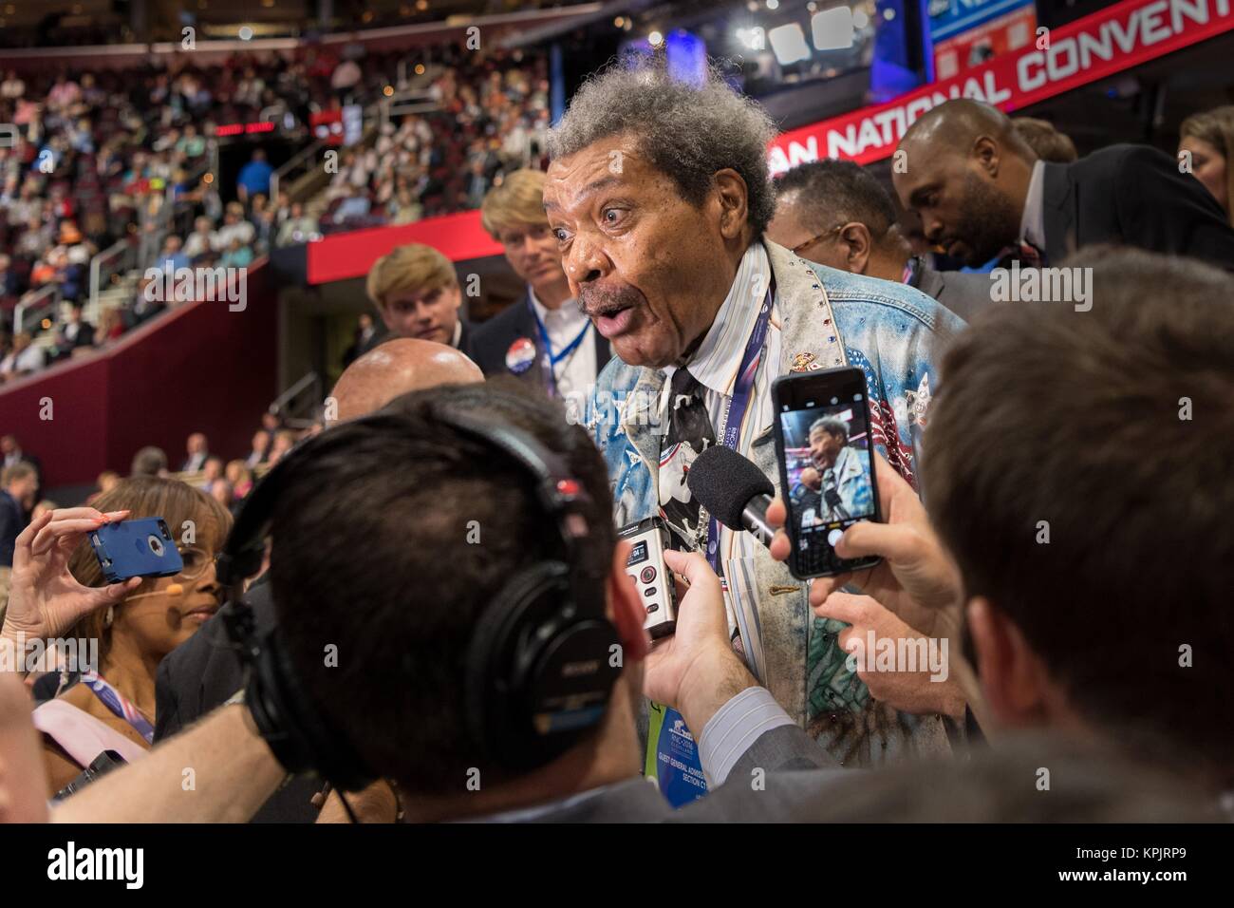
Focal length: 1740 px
**Question:** How wide does the hand have to open to take the black microphone at (x=732, y=491)? Give it in centimetres. Reply in plain English.
**Answer:** I'd estimate 4.7 cm.

**Question:** Grasp planning: width of the over-ear headphone at (x=509, y=643)? Give it in centimetres. Reply in plain English.
**Answer:** Just about 18.7 cm.

**Question:** The over-ear headphone at (x=509, y=643) and the black microphone at (x=732, y=491): distance? Give it in centimetres. Reply in plain English.
**Answer:** It's about 34.9 cm.

